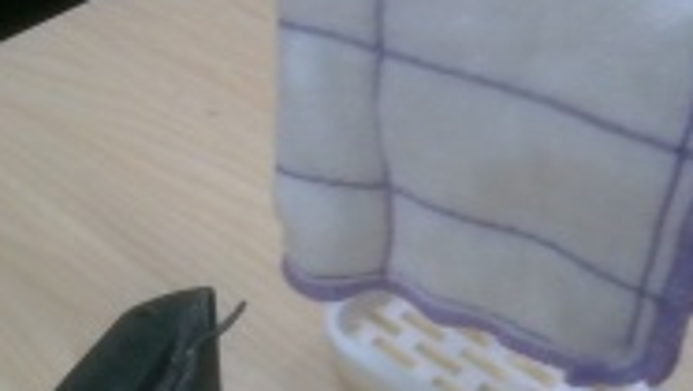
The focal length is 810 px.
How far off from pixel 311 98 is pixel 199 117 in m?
0.264

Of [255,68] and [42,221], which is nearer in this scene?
[42,221]

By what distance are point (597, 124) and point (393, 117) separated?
6.0cm

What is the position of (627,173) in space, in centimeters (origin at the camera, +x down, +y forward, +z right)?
(-0.5, 18.3, 6.4)

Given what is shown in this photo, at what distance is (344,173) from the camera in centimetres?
23.9

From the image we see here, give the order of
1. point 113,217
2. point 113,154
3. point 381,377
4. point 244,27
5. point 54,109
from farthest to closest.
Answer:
point 244,27
point 54,109
point 113,154
point 113,217
point 381,377

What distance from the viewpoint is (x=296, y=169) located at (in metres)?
0.244

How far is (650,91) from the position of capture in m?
0.170

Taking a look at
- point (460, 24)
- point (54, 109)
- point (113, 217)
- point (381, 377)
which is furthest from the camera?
point (54, 109)

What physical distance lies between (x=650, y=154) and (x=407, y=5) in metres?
0.068

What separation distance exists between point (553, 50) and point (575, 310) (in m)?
0.074

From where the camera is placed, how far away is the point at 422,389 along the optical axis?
11.42 inches

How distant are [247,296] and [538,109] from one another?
8.24 inches

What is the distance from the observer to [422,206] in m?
0.234

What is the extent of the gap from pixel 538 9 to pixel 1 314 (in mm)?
297

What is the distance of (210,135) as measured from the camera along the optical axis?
0.469 metres

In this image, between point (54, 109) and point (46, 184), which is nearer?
point (46, 184)

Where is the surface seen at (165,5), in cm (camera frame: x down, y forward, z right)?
(-13.2, 59.4, -12.6)

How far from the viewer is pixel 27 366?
35.2 centimetres

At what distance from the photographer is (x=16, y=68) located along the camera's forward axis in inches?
21.61

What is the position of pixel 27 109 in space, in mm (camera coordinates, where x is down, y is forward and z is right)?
(-51, 509, -192)

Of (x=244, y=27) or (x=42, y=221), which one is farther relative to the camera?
(x=244, y=27)

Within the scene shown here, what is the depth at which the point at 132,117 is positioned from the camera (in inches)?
19.30
